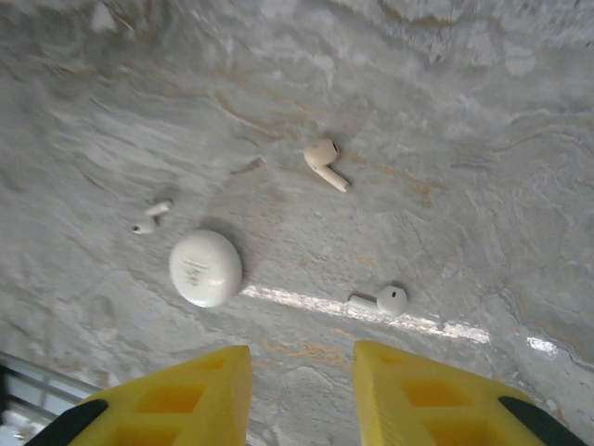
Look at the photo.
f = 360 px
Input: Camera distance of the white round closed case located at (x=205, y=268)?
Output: That's 22.1 cm.
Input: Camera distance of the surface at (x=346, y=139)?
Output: That's 19.5 cm.
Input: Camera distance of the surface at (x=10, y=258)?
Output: That's 33.1 cm.
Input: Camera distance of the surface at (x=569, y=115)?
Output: That's 15.6 cm.
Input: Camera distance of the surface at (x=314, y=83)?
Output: That's 19.7 cm.
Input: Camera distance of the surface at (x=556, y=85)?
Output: That's 15.6 cm.
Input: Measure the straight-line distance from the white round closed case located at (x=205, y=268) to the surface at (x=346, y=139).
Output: Around 11.2 cm.
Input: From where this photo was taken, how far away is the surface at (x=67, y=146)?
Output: Its depth is about 27.8 cm.
